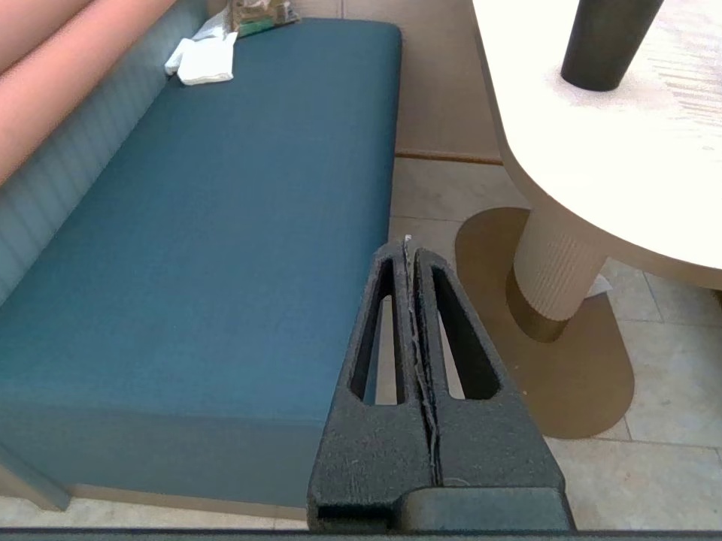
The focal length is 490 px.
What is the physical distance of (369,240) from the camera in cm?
75.6

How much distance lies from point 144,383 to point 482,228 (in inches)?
45.09

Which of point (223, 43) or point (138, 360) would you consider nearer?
point (138, 360)

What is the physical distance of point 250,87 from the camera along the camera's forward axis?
1058 mm

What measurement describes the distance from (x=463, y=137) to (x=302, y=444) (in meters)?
1.390

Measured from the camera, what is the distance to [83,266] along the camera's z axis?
2.257 feet

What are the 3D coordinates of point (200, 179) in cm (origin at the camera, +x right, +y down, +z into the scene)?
(-27.1, -15.4, 83.5)

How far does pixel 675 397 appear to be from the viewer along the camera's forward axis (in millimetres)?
1150

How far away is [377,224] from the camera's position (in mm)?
788

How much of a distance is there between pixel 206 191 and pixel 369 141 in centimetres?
31.8

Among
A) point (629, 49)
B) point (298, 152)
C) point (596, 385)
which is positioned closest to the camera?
point (629, 49)

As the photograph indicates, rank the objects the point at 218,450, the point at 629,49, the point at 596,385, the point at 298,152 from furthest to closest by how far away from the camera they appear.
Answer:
the point at 596,385, the point at 298,152, the point at 218,450, the point at 629,49

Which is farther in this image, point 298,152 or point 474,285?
point 474,285

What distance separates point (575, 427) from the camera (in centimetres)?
106.7

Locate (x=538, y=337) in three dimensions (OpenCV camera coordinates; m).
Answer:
(0.433, 0.164, 1.195)

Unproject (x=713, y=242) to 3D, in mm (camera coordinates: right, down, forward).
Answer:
(257, -21, 357)

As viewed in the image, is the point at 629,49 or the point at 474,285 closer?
the point at 629,49

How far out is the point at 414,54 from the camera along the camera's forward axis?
4.934 ft

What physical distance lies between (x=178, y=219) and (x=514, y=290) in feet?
2.662

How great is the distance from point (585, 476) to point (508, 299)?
0.440 metres

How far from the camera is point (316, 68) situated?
112.8 centimetres

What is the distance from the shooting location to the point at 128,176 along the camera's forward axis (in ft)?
2.737

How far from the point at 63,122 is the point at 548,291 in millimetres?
971
